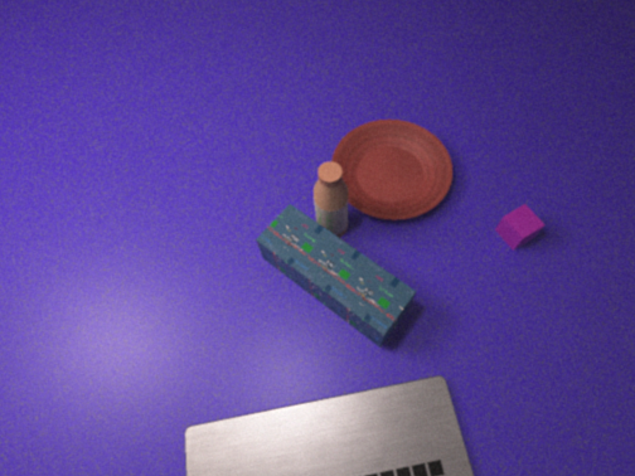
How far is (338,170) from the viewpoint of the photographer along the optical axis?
557mm

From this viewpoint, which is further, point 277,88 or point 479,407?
point 277,88

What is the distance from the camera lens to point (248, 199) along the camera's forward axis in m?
0.72

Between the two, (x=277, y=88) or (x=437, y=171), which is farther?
(x=277, y=88)

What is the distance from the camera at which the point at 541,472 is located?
20.99 inches

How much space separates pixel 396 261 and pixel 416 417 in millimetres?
212

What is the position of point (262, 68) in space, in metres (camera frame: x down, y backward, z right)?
(-0.317, -0.840, -0.103)

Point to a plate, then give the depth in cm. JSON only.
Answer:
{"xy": [393, 169], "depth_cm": 72.4}

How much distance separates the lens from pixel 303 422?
559mm

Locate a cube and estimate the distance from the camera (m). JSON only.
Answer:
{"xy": [519, 227], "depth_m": 0.628}

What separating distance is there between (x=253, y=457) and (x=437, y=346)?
0.27 meters

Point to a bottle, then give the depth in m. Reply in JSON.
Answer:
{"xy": [331, 199], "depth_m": 0.579}

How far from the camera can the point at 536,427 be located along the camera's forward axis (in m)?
0.55

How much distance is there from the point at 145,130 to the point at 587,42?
830mm

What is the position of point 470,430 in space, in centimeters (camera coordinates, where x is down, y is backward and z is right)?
(23.5, -55.7, 18.8)

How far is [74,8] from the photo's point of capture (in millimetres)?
940

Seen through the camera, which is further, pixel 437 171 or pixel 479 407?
pixel 437 171

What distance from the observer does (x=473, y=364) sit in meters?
0.59

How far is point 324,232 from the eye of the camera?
24.01 inches

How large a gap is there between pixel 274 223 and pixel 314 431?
268 mm

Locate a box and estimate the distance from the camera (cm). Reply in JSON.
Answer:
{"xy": [335, 273], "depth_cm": 58.3}
